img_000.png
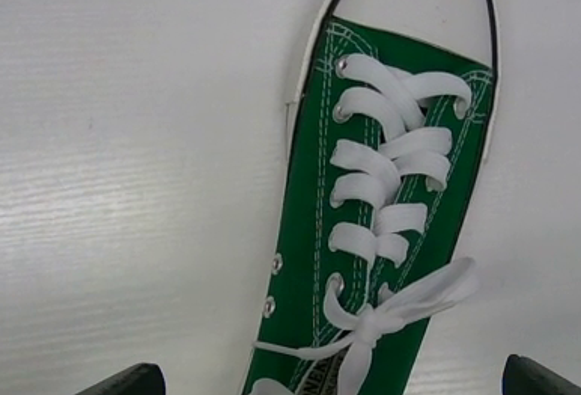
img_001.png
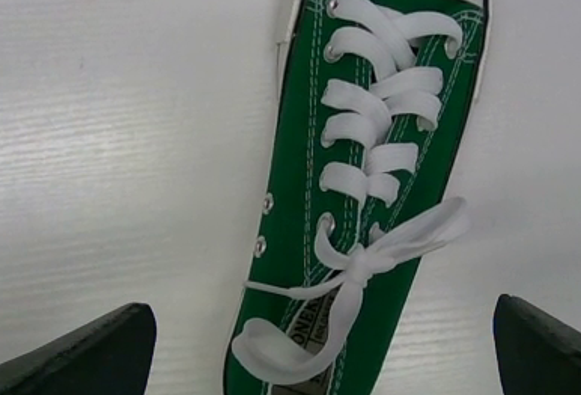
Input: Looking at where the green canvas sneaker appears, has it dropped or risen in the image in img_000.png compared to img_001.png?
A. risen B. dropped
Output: B
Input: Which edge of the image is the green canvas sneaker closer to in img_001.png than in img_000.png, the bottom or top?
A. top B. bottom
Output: A
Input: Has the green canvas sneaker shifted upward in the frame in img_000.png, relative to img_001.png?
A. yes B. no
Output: B
